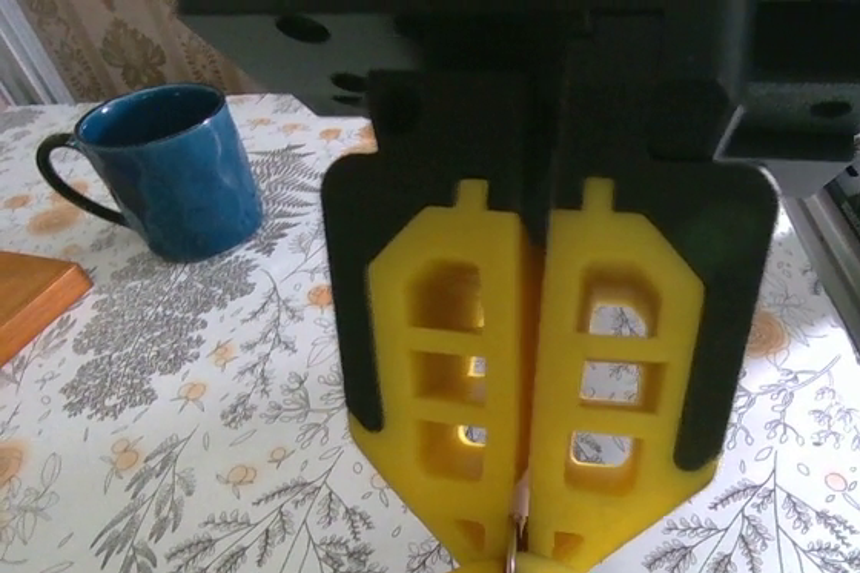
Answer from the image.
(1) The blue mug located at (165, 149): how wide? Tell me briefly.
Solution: 11.6 cm, roughly.
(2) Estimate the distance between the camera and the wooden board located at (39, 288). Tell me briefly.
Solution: Close to 36.2 cm.
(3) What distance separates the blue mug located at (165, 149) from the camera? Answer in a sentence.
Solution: It's roughly 33.9 cm from the lens.
